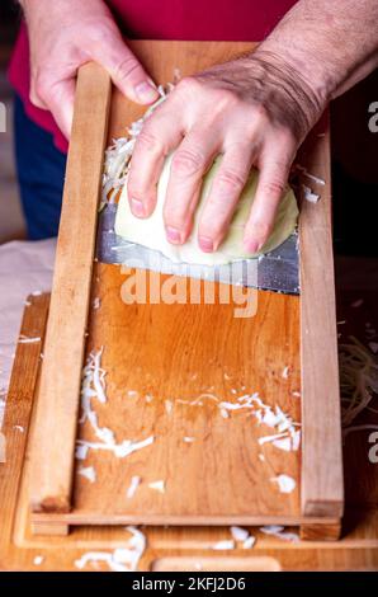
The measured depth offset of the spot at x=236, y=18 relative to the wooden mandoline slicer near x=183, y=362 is 24 cm.
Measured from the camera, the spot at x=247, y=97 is 119 cm away.
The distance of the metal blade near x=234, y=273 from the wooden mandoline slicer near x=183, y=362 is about 10 cm.
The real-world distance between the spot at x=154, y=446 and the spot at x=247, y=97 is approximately 30 cm.
